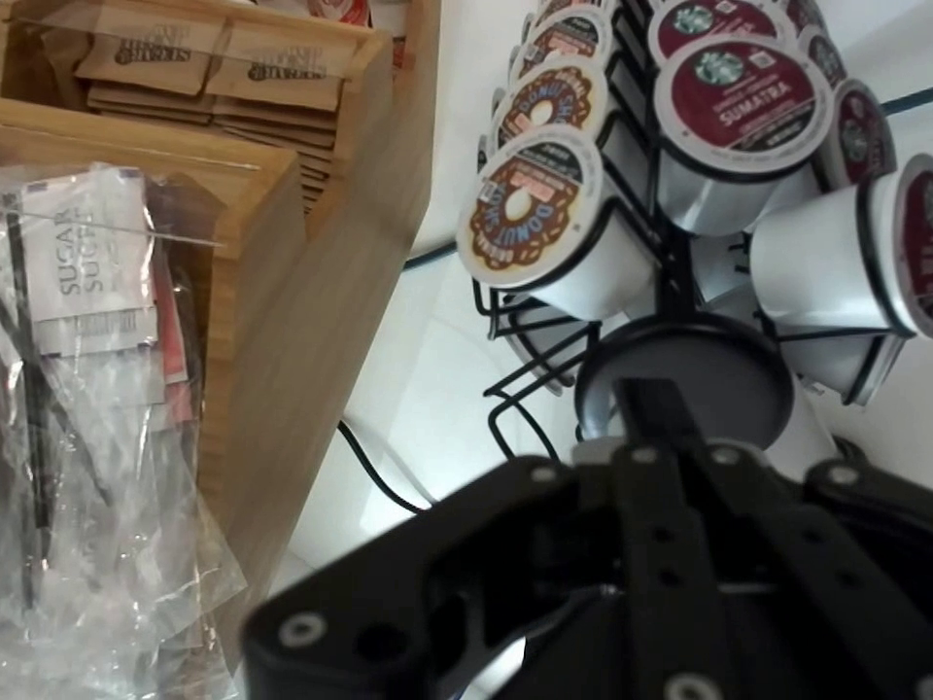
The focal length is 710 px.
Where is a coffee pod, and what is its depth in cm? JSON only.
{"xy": [535, 249], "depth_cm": 19.7}
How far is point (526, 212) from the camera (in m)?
0.201
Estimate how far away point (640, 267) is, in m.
0.218
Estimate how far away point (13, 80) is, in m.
0.339
